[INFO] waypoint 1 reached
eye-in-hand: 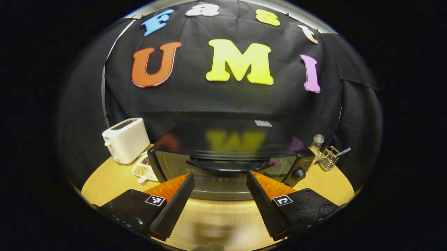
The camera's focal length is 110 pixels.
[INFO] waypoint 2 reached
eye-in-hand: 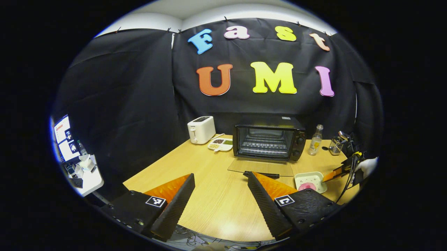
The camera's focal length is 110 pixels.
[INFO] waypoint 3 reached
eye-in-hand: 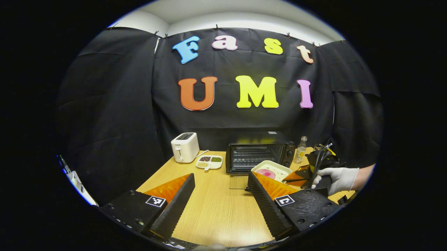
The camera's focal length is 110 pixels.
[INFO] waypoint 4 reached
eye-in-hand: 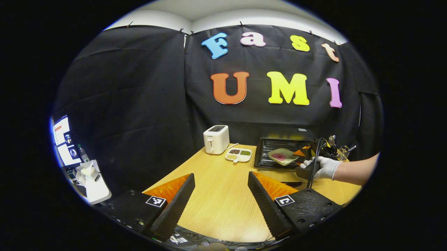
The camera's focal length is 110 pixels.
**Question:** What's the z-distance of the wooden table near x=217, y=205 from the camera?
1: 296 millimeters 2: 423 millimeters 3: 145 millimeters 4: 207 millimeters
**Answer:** 1

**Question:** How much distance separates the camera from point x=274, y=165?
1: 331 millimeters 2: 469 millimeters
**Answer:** 2

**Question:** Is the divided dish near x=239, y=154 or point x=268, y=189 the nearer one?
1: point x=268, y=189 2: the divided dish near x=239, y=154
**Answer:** 1

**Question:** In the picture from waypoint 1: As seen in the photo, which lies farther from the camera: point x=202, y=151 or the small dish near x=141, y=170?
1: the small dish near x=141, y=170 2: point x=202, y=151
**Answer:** 1

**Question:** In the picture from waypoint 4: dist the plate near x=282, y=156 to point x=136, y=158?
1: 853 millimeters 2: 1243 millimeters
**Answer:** 1

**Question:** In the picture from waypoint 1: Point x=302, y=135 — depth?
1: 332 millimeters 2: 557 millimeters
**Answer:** 2

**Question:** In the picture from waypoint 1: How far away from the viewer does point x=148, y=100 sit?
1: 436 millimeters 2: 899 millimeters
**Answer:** 1

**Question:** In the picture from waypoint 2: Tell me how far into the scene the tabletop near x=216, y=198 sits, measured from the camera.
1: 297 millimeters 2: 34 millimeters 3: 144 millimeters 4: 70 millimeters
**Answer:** 1

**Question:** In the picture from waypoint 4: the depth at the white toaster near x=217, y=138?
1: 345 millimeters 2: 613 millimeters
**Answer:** 2

